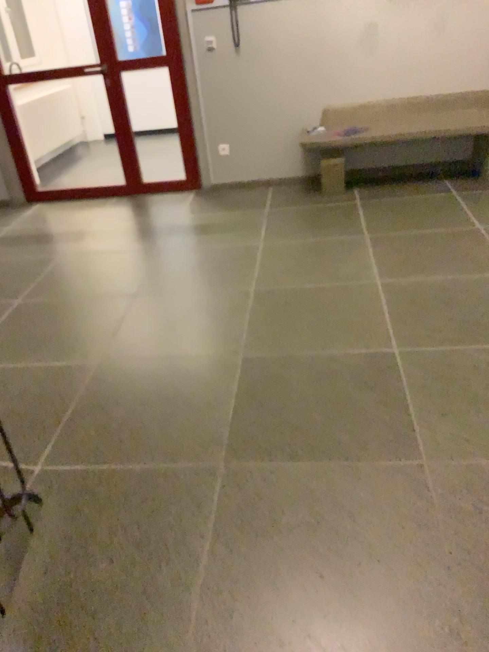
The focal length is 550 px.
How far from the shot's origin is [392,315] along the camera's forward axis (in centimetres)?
265

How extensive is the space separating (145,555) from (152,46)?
165 inches

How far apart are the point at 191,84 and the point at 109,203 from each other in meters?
1.22

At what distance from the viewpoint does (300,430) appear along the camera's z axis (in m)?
2.03

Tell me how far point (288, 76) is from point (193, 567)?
3.86m

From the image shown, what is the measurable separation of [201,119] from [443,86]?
1.95m

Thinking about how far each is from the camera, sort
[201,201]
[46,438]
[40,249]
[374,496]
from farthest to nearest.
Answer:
[201,201]
[40,249]
[46,438]
[374,496]

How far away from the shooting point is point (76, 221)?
176 inches

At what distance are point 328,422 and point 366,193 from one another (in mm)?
2689

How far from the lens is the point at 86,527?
175cm

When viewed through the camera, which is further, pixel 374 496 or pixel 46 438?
pixel 46 438

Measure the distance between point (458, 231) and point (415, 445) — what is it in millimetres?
1996

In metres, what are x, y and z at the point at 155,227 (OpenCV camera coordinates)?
(-0.67, -0.70, 4.17)

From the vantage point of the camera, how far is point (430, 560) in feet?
4.94

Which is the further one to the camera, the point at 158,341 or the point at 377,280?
the point at 377,280

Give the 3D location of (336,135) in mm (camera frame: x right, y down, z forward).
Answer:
(708, -1402, 4164)

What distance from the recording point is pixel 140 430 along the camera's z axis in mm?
2141

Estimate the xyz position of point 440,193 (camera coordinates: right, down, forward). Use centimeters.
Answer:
(148, -94, 409)

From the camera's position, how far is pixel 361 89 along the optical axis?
434 centimetres

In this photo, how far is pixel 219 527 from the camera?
169cm

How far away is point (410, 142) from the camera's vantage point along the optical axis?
412 cm

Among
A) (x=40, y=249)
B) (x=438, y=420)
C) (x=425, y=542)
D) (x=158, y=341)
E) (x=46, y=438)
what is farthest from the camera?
(x=40, y=249)

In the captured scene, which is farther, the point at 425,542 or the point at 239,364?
the point at 239,364
